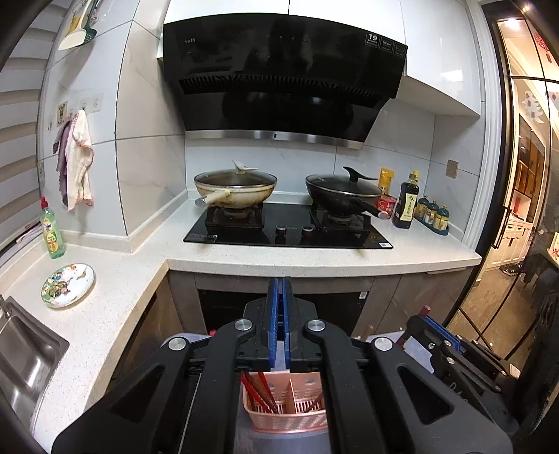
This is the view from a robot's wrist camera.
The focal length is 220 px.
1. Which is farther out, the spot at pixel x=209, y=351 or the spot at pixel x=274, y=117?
The spot at pixel x=274, y=117 is the farther one.
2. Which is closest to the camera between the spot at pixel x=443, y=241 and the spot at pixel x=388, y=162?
Should be the spot at pixel x=443, y=241.
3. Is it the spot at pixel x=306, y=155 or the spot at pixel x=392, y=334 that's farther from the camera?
The spot at pixel x=306, y=155 is deeper.
